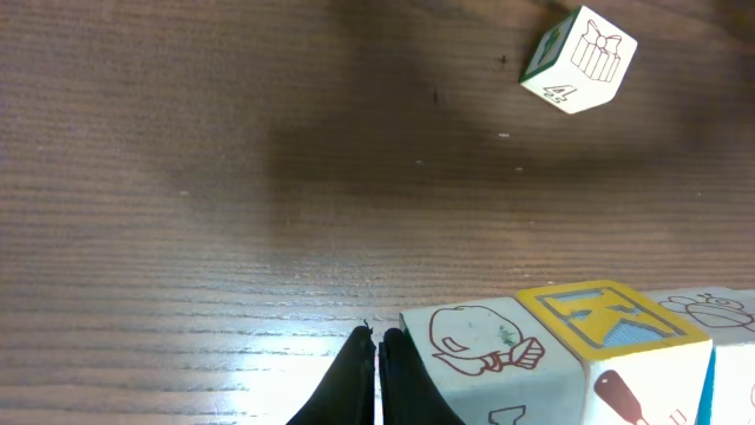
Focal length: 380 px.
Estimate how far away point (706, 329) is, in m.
0.093
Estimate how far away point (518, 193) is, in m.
0.184
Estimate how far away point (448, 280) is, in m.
0.180
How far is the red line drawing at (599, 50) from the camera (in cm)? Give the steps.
Physical size ≈ 1.8 cm
Edge pixels: (588, 76), (606, 36)
Size in the image = √((606 - 588)² + (76 - 36)²) = 44 px
Distance from the camera = focal length × physical size / size in the image = 380 × 1.8 / 44 = 15.5 cm
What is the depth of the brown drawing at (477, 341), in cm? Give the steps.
Physical size ≈ 2.5 cm
Edge pixels: (429, 341), (537, 341)
Size in the image = 537 - 429 = 108 px
Distance from the camera = focal length × physical size / size in the image = 380 × 2.5 / 108 = 8.8 cm
